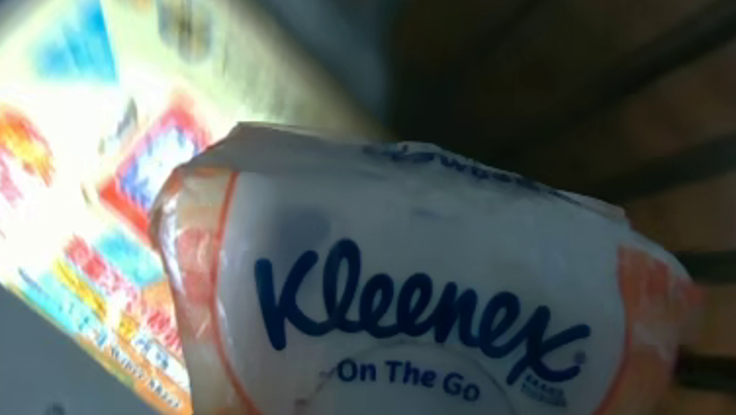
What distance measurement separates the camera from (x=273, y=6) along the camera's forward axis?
0.761ft

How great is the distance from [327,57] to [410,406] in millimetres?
197

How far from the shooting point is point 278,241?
61 mm

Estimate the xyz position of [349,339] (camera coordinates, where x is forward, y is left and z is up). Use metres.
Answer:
(0.060, 0.002, -0.012)

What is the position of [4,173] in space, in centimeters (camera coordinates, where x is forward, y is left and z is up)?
(20.2, 11.8, 1.1)

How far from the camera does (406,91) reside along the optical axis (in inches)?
9.72

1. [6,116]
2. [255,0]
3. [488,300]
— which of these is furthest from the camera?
[255,0]

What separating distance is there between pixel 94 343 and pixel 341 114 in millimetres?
114

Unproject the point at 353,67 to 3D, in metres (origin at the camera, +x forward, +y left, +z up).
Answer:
(0.244, 0.006, 0.054)

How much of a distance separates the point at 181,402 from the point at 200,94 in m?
0.101

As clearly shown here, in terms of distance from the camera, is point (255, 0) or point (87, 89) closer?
point (87, 89)

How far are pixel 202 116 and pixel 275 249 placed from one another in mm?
159

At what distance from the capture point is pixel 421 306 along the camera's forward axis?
0.198ft

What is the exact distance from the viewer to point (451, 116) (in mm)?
244

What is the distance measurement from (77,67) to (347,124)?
0.304 feet

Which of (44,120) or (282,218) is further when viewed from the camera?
(44,120)

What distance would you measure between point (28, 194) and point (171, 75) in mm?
60

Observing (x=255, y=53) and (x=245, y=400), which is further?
(x=255, y=53)

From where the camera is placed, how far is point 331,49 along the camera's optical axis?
0.790 ft

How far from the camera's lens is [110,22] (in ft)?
0.683

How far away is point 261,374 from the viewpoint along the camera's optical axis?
6.0 cm

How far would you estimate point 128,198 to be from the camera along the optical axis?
0.205 m

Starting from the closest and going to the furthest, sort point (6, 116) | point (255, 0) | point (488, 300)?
1. point (488, 300)
2. point (6, 116)
3. point (255, 0)
